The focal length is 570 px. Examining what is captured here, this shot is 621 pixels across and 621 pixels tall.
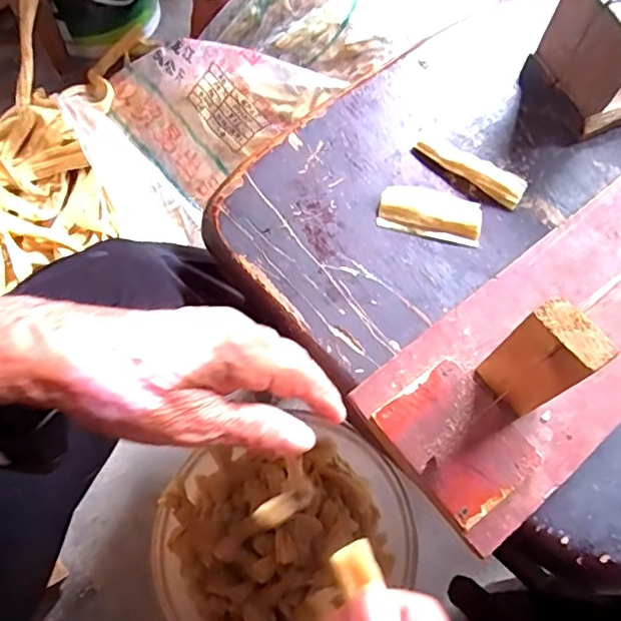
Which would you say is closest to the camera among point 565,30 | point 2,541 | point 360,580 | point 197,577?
point 360,580

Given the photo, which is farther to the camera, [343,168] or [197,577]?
[197,577]

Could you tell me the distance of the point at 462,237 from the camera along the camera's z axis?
41.6 centimetres

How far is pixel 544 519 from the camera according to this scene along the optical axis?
33.7 centimetres

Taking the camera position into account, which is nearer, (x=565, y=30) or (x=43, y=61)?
(x=565, y=30)

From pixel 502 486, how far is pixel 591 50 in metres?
0.322

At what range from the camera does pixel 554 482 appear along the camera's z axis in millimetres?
334

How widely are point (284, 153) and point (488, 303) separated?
19.2cm

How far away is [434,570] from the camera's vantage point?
69.1 centimetres

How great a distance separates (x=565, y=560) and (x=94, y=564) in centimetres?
57.6

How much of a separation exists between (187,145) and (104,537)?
1.835 feet

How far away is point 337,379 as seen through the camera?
0.370 meters

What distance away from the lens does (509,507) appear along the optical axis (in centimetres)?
32.7

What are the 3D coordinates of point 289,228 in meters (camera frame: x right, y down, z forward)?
(-0.015, -0.059, 0.415)

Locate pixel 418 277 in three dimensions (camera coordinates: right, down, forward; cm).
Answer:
(7.6, -2.3, 40.3)

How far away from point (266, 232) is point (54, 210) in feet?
1.923

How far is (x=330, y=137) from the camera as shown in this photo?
45.1 centimetres

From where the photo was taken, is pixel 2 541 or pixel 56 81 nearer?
pixel 2 541

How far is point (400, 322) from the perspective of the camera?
387mm

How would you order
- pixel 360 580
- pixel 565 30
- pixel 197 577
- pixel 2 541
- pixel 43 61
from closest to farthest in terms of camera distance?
pixel 360 580
pixel 2 541
pixel 565 30
pixel 197 577
pixel 43 61

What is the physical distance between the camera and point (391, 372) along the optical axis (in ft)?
1.175

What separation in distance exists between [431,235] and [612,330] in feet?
0.447

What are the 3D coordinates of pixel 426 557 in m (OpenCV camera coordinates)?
(0.143, 0.305, 0.705)
